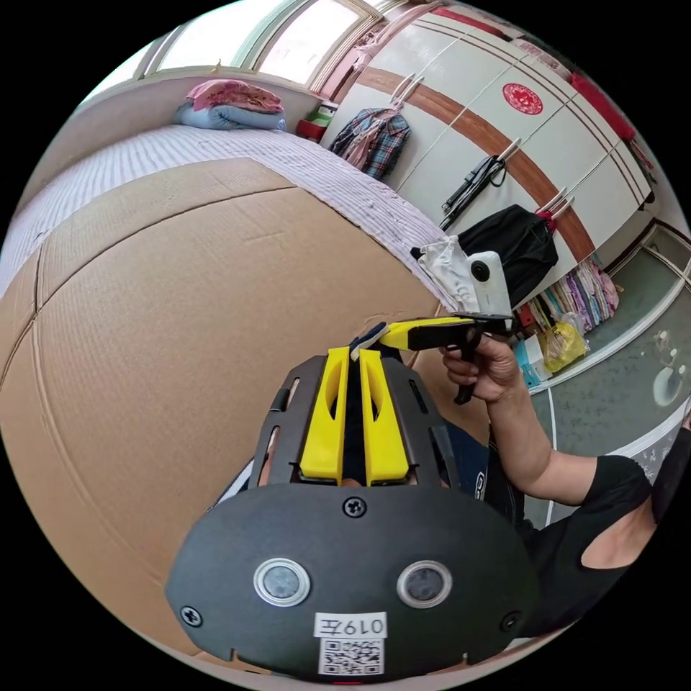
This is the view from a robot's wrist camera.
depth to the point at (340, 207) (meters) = 0.58
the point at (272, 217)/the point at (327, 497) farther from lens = point at (272, 217)
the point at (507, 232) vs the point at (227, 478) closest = point at (227, 478)
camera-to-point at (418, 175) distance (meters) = 1.37
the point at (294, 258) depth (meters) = 0.34
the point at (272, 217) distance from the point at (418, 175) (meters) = 1.83
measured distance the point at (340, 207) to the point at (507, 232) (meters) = 1.50
